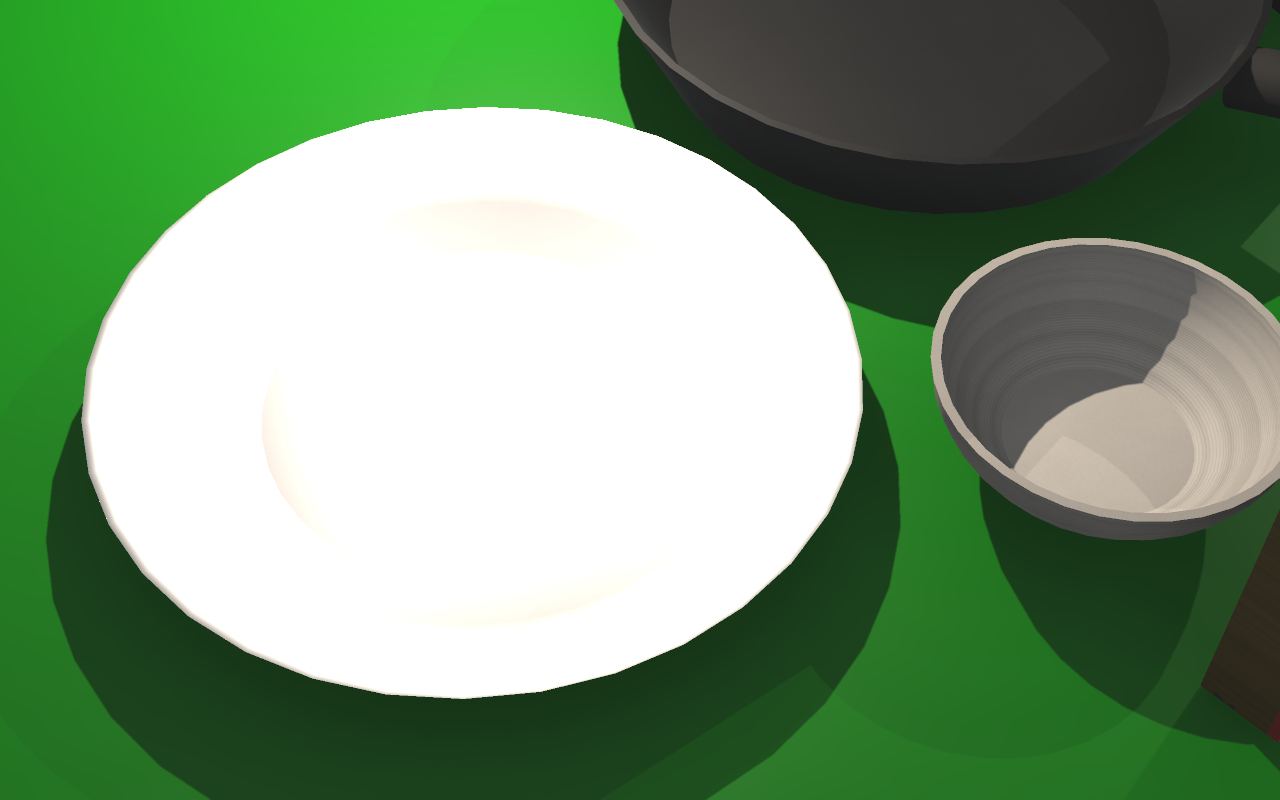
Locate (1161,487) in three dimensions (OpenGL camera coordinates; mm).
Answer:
(156, -26, -564)

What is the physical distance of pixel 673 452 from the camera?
1.870 ft

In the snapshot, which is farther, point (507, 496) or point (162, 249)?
point (162, 249)

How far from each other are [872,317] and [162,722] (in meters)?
0.26

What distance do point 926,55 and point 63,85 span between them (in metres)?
0.32

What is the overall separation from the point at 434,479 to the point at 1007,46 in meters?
0.28

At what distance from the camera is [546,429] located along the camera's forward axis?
1.887 ft

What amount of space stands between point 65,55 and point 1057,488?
1.285 ft

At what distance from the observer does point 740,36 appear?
69.8 cm

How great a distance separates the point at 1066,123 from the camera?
0.67 m

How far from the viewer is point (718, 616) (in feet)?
1.67

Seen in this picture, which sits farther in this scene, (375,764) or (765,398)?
(765,398)

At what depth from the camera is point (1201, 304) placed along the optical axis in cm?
58.2

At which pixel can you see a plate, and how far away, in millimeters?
(472, 402), 582 millimeters

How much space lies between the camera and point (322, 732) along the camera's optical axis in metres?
0.51

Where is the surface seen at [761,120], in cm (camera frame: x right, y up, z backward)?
(3.9, 9.0, -60.6)

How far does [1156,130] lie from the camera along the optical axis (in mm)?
611

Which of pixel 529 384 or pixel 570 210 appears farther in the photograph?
pixel 570 210
